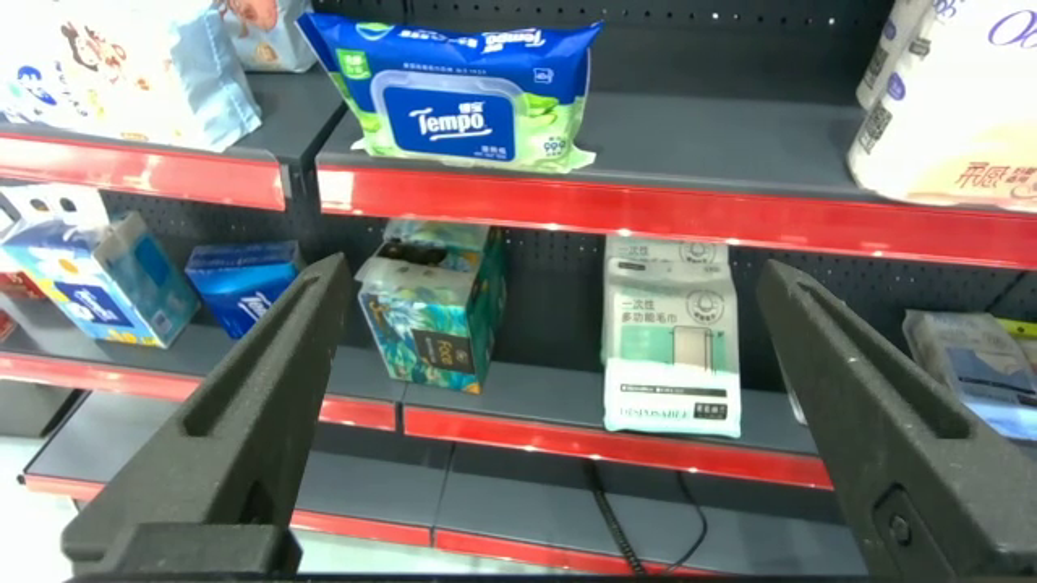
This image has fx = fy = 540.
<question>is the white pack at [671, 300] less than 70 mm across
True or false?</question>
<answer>false</answer>
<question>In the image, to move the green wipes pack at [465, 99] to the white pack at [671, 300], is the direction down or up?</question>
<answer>down</answer>
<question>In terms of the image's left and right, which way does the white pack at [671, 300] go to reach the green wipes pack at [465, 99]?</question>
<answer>left</answer>
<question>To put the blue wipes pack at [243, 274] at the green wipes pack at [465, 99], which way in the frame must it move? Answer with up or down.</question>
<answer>up</answer>
